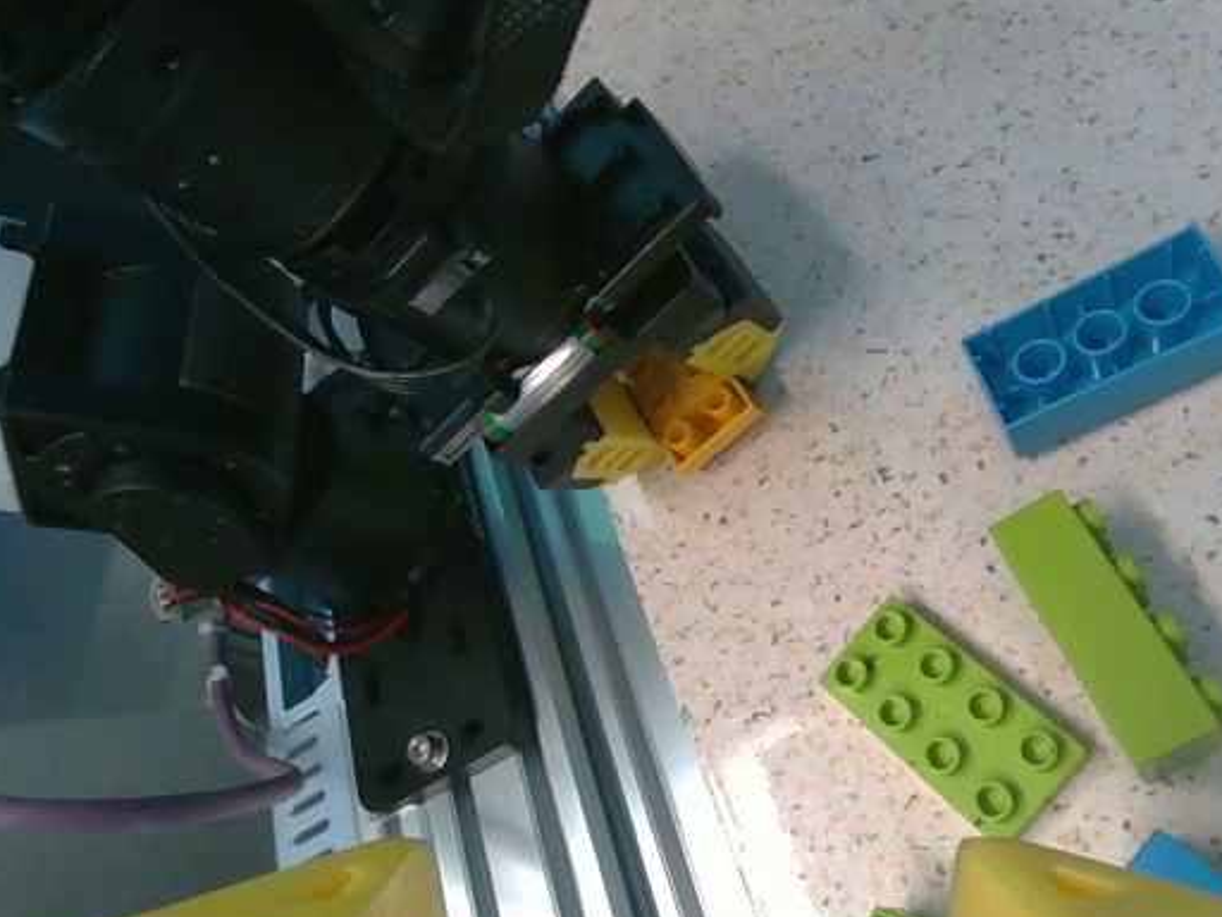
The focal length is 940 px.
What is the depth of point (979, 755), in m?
0.228
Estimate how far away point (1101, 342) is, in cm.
24.6
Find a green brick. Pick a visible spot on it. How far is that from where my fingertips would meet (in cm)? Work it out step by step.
Where the fingertips would meet: at (692, 884), depth: about 9.3 cm
Green brick: at (943, 712), depth: about 23.6 cm
Ahead = object depth - fingertip depth = 23.6 - 9.3 = 14.3 cm
Right of the fingertips: about 6.6 cm
Down from the fingertips: about 1.0 cm
Total distance = sqrt(ahead^2 + right^2 + down^2) = sqrt(14.3^2 + 6.6^2 + 1.0^2) = 15.8 cm
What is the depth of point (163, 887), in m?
0.361
